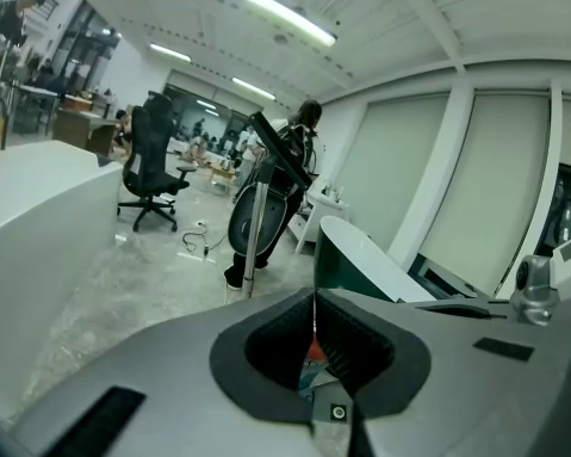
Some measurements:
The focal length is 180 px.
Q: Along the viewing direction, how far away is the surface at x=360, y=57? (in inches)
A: 69 inches
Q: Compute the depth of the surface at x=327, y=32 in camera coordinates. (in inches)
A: 49 inches
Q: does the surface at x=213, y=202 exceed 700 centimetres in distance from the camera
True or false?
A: False
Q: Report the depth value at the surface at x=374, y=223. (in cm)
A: 205 centimetres
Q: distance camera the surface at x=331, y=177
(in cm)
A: 285 centimetres
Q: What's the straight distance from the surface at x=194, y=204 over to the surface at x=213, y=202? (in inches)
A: 17 inches
